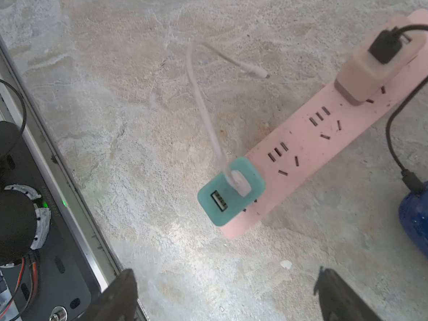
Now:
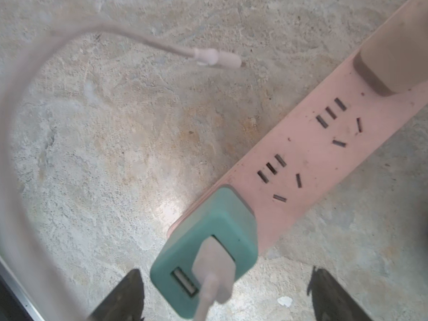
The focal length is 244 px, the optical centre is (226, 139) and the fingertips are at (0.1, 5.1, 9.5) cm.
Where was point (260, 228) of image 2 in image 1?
[268, 192]
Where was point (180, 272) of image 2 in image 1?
[216, 195]
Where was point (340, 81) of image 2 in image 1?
[325, 95]
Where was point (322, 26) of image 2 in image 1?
[317, 63]
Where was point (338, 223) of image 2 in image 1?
[328, 203]
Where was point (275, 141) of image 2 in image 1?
[281, 133]
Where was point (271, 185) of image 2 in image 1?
[277, 163]
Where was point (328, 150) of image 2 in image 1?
[317, 141]
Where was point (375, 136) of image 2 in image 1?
[350, 133]
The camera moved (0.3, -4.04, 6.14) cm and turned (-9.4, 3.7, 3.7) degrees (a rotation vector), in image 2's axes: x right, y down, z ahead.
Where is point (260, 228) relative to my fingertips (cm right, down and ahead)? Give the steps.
Match in image 1: (268, 192)
Lens distortion: small
Corrected for the turn = (268, 192) rotated by (9.4, -3.7, -3.7) degrees = (253, 149)
Disparity in y = 149 - 228 = -79 px
Pixels from centre = 149 - 139 = 10 px
Depth = (focal length * move down - pixels from centre * move ahead) / disparity = (244 * (-4.04) - 10 * 6.14) / (-79) = (-985.76 - 61.4) / (-79) = -1047.16 / (-79) = 13.3 cm
Right of the camera ~ 1.8 cm
Down from the camera ~ 4.5 cm
Offset = (right, down, depth) - fingertips = (1.8, 4.5, 13.3) - (0.1, 5.1, 9.5) = (1.7, -0.6, 3.8) cm
Is that point where the fingertips would close? no
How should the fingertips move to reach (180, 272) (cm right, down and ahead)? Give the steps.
Match in image 1: (216, 195)
Lens distortion: small
Corrected for the turn = (216, 195) rotated by (9.4, -3.7, -3.7) degrees = (203, 155)
Disparity in y = 155 - 272 = -117 px
Pixels from centre = 155 - 139 = 16 px
Depth = (focal length * move down - pixels from centre * move ahead) / disparity = (244 * (-4.04) - 16 * 6.14) / (-117) = (-985.76 - 98.24) / (-117) = -1084 / (-117) = 9.3 cm
Right of the camera ~ -1.7 cm
Down from the camera ~ 4.7 cm
Offset = (right, down, depth) - fingertips = (-1.7, 4.7, 9.3) - (0.1, 5.1, 9.5) = (-1.8, -0.4, -0.2) cm
Is that point where the fingertips would close? yes
